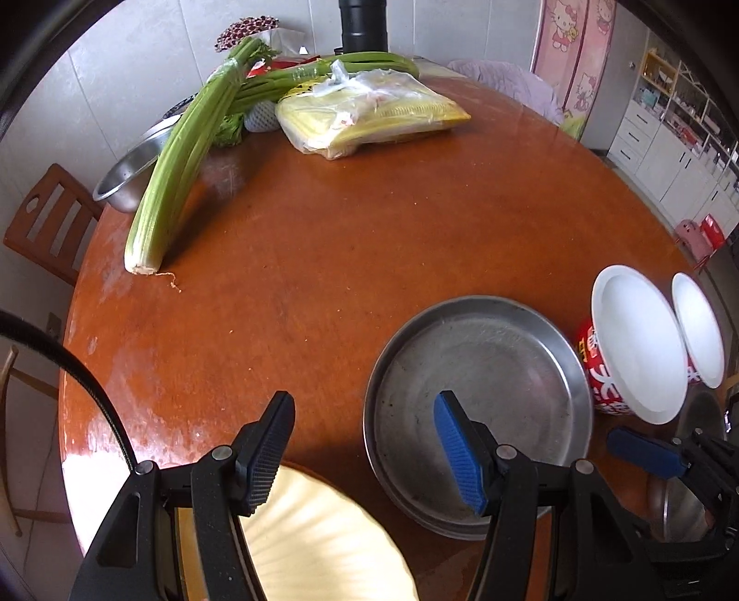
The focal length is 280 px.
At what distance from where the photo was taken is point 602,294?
0.124 metres

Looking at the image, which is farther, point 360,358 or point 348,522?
point 360,358

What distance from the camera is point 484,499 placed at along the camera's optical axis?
0.197 feet

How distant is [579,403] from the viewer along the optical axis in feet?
0.443

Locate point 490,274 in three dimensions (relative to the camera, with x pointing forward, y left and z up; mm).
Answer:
(196, -93, 36)

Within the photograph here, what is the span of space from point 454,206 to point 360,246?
0.096m

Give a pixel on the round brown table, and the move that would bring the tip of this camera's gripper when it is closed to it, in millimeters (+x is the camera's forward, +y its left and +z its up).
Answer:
(350, 241), offset (85, 12, 99)

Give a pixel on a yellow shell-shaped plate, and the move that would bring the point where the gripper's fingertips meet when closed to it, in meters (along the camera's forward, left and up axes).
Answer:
[319,536], offset (-0.024, 0.023, -0.068)

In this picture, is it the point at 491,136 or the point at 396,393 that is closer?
the point at 396,393

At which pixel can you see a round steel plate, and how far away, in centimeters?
(480, 388), 15.8 centimeters

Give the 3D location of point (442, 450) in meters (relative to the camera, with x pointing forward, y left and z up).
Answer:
(0.144, -0.042, -0.071)

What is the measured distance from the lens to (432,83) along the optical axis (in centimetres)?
42.1

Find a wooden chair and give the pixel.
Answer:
[41,227]

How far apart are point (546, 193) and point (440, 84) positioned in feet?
1.305

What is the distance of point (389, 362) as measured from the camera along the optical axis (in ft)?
0.510

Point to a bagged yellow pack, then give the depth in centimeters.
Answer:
[369, 115], 23.0 centimeters

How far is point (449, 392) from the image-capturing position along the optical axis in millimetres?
111

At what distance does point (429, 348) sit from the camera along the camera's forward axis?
0.168 m

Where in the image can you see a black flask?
(363, 20)

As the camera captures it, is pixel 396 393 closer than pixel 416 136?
Yes

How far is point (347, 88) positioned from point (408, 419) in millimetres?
352

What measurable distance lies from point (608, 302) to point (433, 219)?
15.3 centimetres

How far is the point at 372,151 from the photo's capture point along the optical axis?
0.278 meters
